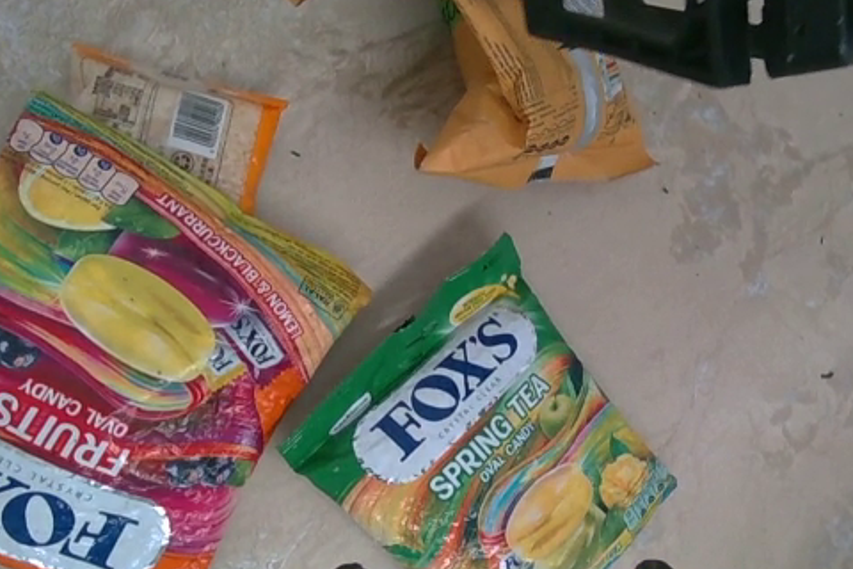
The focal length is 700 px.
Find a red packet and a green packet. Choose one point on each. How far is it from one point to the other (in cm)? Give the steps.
Red packet: pixel (91, 415), depth ≈ 23.0 cm
Green packet: pixel (482, 468), depth ≈ 29.6 cm
Offset across the image ≈ 13.3 cm
Depth offset = 29.6 - 23.0 = 6.6 cm
Total distance = sqrt(offset across the image^2 + depth offset^2) = sqrt(13.3^2 + 6.6^2) = 14.8 cm
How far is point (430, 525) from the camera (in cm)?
28.6
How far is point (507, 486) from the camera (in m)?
0.301
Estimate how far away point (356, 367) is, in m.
0.283
